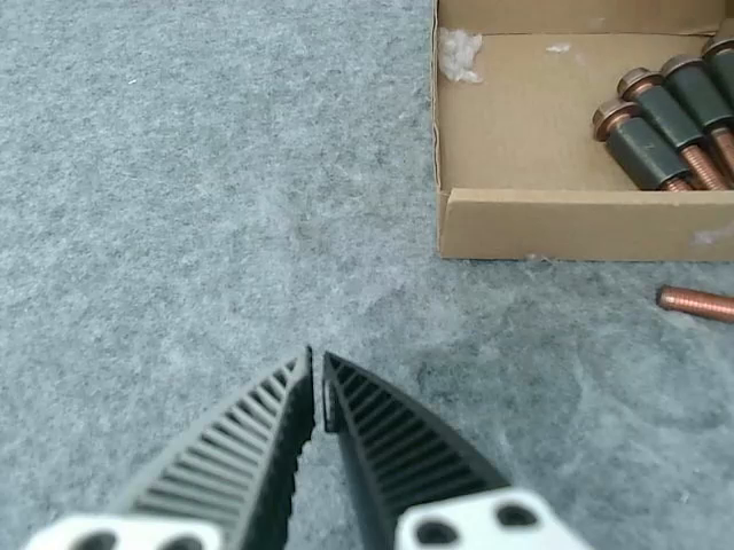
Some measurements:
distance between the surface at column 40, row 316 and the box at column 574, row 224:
211 millimeters
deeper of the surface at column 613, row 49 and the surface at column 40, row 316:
the surface at column 613, row 49
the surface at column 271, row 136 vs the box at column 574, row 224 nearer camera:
the box at column 574, row 224
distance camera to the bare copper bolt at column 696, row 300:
192 millimeters
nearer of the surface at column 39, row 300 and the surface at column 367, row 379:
the surface at column 367, row 379
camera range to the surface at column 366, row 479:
88 millimeters
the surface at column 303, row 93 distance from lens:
258 millimeters
